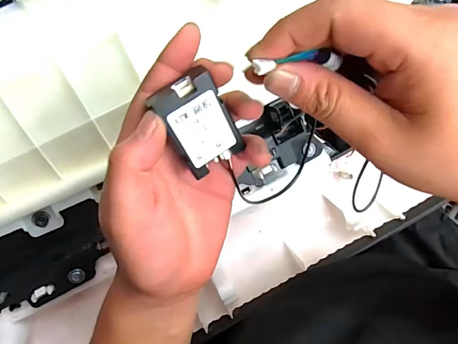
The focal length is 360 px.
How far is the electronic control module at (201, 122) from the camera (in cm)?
21.2
